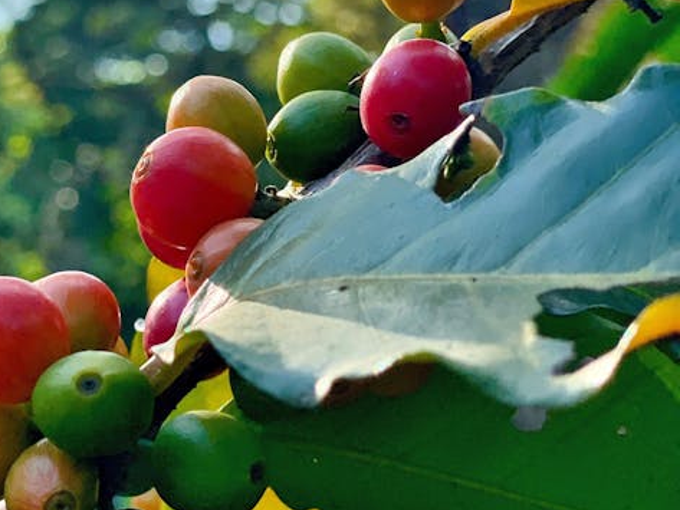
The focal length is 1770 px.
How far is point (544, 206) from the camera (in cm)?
18.6
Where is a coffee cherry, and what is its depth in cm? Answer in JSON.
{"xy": [3, 336], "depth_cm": 20.6}
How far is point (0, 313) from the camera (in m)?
0.21
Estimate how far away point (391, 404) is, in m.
0.20
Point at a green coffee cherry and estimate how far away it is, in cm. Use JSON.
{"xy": [92, 404], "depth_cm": 19.4}
